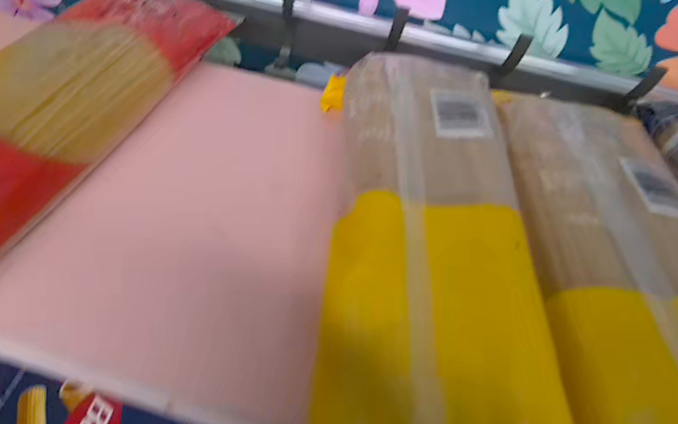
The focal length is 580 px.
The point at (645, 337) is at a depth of 22.0 centimeters.
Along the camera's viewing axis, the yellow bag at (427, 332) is 19.3 centimeters out.
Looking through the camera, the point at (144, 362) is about 19.6 centimeters away.
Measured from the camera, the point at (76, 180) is 23.5 centimeters away.
